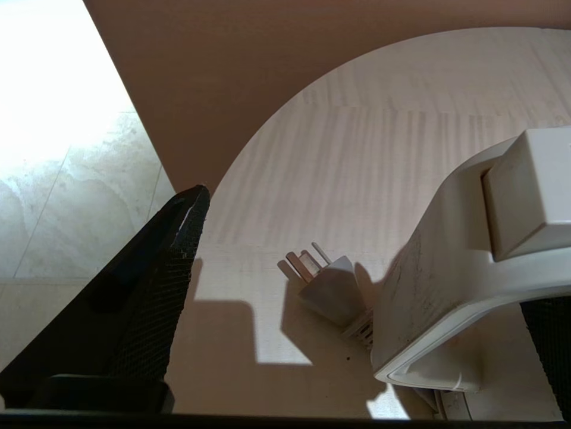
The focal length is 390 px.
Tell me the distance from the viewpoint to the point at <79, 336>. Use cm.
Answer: Roughly 7.4 cm
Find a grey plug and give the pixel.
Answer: <328, 286>
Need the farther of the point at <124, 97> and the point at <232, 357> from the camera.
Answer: The point at <124, 97>
